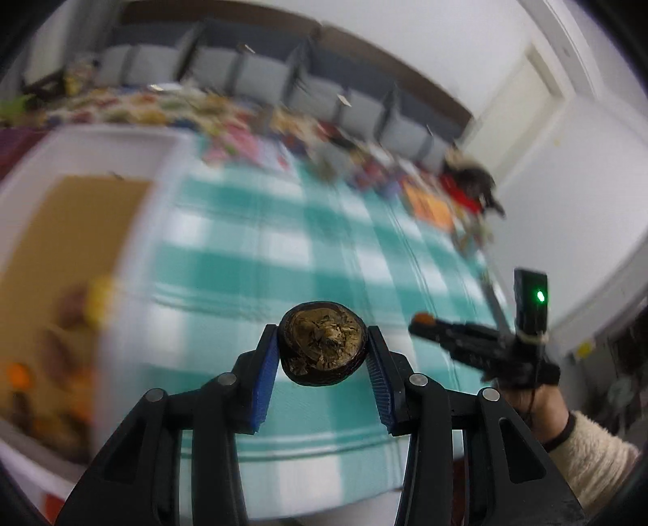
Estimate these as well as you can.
Query: Where along the depth axis is the teal-and-white checked cloth at column 284, row 243, counting from the camera? Use a full sentence.
Result: The teal-and-white checked cloth at column 284, row 243 lies at roughly 40.8 cm from the camera.
Query: how far away is the white tray at column 134, row 227 from the camera in this shot
Use a full sentence.
Result: Seen from the camera, the white tray at column 134, row 227 lies at a depth of 29.1 cm.
Query: What's the difference between how far the point at column 374, row 309 is and how far the point at column 310, row 461 is from the camera? Use a full sentence.
Result: Along the depth axis, the point at column 374, row 309 lies beyond the point at column 310, row 461 by 18.6 cm.
Query: The point at column 289, row 414 is how far from the camera? Use a full sentence.
Result: The distance from the camera to the point at column 289, row 414 comes out to 24.5 cm.
